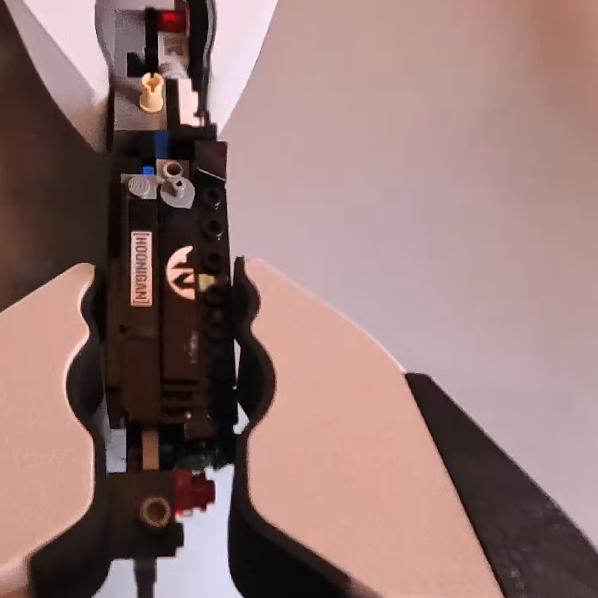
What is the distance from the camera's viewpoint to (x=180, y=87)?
14.7 cm

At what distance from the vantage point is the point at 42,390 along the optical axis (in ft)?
0.28

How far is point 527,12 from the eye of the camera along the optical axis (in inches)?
13.30

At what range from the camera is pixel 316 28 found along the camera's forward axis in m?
0.26

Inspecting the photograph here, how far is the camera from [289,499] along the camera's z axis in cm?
7.5

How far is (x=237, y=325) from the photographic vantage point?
12.6 cm

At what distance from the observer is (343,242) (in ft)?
0.80
